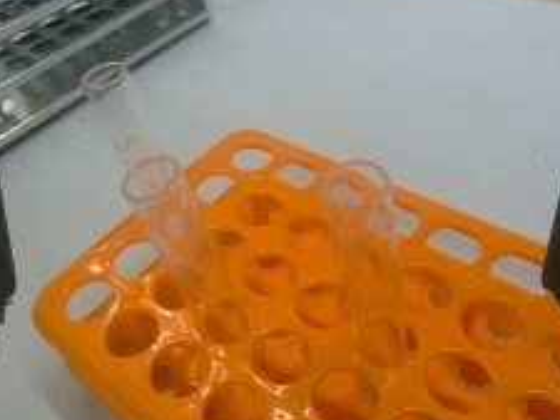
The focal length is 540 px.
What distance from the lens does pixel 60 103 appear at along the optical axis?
34.2 cm

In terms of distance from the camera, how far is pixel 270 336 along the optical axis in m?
0.171

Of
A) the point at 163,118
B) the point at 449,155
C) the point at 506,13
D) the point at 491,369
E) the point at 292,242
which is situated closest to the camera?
the point at 491,369

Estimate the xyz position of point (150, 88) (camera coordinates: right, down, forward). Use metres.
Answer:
(-0.089, -0.084, 0.362)

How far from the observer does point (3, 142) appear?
0.321 m

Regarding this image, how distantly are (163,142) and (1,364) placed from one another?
15.2cm

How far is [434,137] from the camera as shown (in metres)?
0.301

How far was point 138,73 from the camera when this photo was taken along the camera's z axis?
1.238 feet

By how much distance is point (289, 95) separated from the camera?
1.118 feet

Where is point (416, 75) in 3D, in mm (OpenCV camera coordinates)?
(85, -85, 344)

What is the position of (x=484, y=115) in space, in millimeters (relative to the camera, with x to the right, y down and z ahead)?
(114, -53, 310)

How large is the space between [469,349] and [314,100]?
0.208 metres

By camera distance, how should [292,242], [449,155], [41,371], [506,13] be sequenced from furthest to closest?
[506,13]
[449,155]
[41,371]
[292,242]

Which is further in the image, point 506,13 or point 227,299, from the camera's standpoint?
point 506,13

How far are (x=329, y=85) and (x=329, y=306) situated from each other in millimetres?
201

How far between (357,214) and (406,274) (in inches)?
2.94

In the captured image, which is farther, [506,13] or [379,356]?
[506,13]

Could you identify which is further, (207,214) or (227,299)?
(207,214)

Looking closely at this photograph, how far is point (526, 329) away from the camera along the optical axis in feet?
0.537

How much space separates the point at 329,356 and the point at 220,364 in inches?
1.29

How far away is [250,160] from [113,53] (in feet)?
0.575

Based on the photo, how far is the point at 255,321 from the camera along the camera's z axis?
173 millimetres

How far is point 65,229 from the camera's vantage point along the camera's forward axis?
27.7 centimetres
